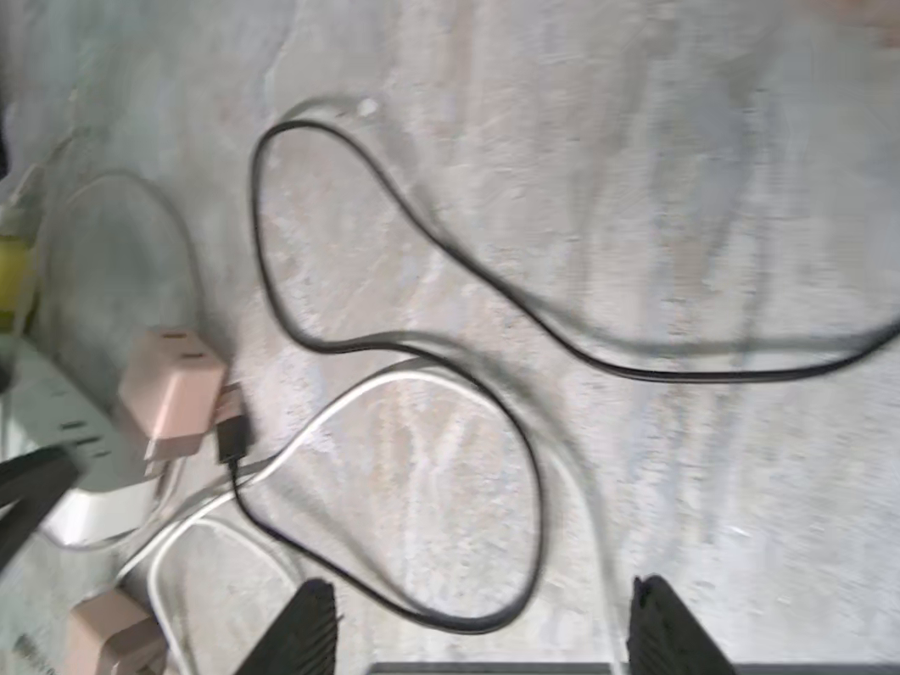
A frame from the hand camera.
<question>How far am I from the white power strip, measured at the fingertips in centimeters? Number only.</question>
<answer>28.5</answer>
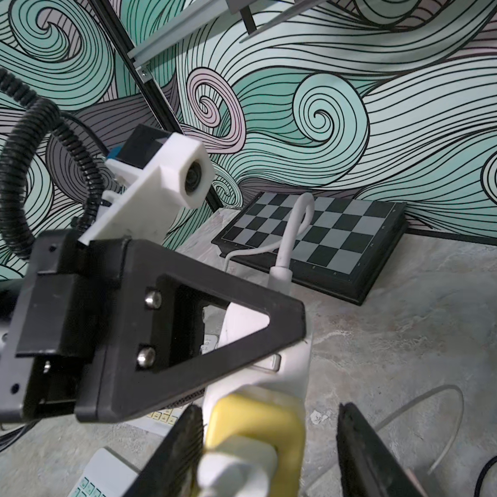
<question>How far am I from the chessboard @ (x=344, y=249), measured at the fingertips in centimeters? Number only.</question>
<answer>38.8</answer>
